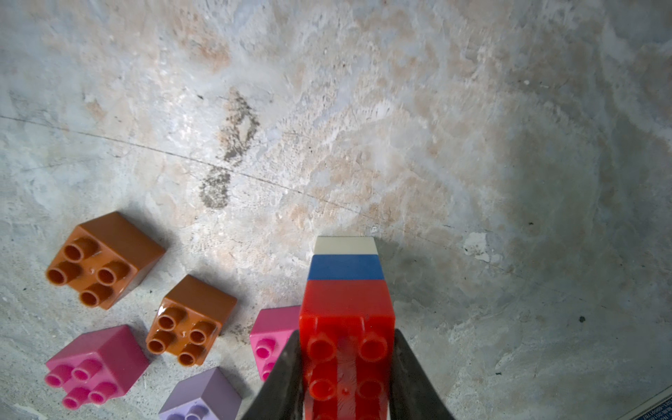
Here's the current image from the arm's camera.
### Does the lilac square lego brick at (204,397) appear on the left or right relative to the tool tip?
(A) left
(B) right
(A)

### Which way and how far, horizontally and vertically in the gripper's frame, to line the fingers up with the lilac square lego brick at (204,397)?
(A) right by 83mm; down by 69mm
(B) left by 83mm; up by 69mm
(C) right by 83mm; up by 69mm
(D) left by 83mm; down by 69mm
(D)

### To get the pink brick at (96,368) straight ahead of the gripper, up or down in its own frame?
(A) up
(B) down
(B)

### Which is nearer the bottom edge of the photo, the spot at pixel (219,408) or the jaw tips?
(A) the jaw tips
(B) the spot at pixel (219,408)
(B)

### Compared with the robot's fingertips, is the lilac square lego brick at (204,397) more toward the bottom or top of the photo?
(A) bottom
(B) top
(A)

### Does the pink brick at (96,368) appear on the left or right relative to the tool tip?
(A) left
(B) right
(A)

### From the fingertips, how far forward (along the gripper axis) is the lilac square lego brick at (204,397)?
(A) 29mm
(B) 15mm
(B)

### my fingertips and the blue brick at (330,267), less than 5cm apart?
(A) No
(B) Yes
(B)

